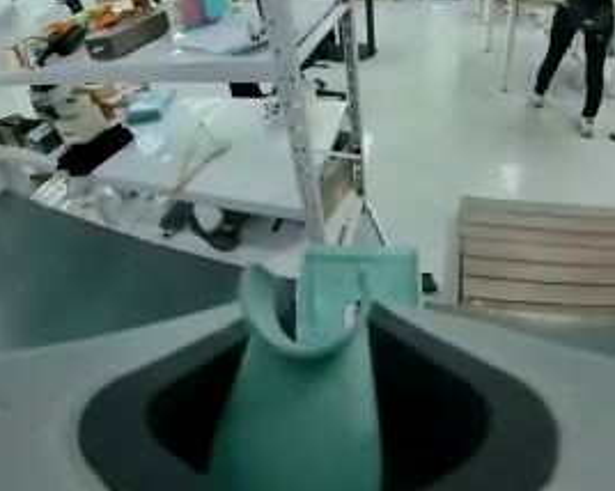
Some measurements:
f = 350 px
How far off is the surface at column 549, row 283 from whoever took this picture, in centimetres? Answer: 114.8 cm
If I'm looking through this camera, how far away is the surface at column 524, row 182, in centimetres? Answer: 168.2 cm
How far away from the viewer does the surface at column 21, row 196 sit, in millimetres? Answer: 1666 mm
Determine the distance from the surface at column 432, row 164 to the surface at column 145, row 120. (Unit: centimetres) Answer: 154.0 cm
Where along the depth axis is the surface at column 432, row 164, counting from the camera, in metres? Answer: 1.896 m
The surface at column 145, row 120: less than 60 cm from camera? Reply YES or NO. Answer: NO
